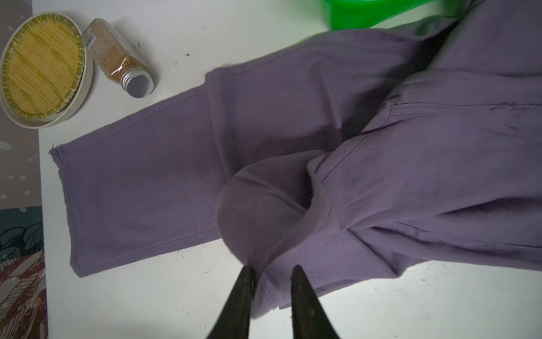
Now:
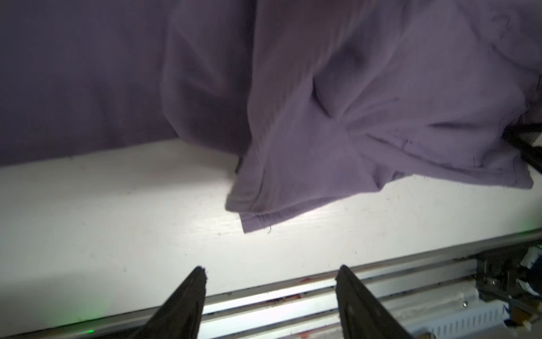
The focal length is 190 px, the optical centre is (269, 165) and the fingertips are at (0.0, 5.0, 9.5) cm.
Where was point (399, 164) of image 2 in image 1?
[415, 252]
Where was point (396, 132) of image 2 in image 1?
[405, 222]
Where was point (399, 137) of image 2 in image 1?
[409, 225]
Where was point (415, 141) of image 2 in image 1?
[427, 230]
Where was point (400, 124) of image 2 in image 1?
[402, 217]
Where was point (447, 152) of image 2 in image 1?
[477, 236]
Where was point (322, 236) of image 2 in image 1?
[354, 315]
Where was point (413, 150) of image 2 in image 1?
[429, 237]
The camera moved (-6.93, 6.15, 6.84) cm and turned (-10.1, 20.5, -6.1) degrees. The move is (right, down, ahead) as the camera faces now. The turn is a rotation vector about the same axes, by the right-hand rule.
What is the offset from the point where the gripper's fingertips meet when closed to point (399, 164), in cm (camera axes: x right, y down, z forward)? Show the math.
Match in image 1: (415, 252)
Lens distortion: small
Corrected for the turn = (415, 252) rotated by (10.1, -20.5, 6.1) degrees = (316, 212)
Parallax in x = 316 - 399 = -83 px
Pixels from centre = 316 - 269 = 47 px
Depth = (focal length × move right - pixels from centre × move ahead) / parallax = (190 × (-6.93) - 47 × 6.84) / (-83) = (-1316.7 - 321.48) / (-83) = -1638.18 / (-83) = 19.7 cm
Right of the camera = (x - centre x) × depth / focal length = (399 - 269) × 19.7 / 190 = 13.5 cm
Down from the camera = (y - centre y) × depth / focal length = (164 - 165) × 19.7 / 190 = -0.1 cm
Offset = (right, down, depth) - fingertips = (13.5, -0.1, 19.7) - (0.0, 5.0, 9.5) = (13.5, -5.1, 10.2) cm
Would closing now pinch that exact spot? no
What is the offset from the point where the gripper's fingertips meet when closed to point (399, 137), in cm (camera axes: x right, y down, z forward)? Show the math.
Match in image 1: (409, 225)
Lens distortion: small
Corrected for the turn = (409, 225) rotated by (10.1, -20.5, 6.1) degrees = (316, 192)
Parallax in x = 316 - 399 = -83 px
Pixels from centre = 316 - 269 = 47 px
Depth = (focal length × move right - pixels from centre × move ahead) / parallax = (190 × (-6.93) - 47 × 6.84) / (-83) = (-1316.7 - 321.48) / (-83) = -1638.18 / (-83) = 19.7 cm
Right of the camera = (x - centre x) × depth / focal length = (399 - 269) × 19.7 / 190 = 13.5 cm
Down from the camera = (y - centre y) × depth / focal length = (137 - 165) × 19.7 / 190 = -2.9 cm
Offset = (right, down, depth) - fingertips = (13.5, -2.9, 19.7) - (0.0, 5.0, 9.5) = (13.5, -7.9, 10.2) cm
Would closing now pinch that exact spot? no
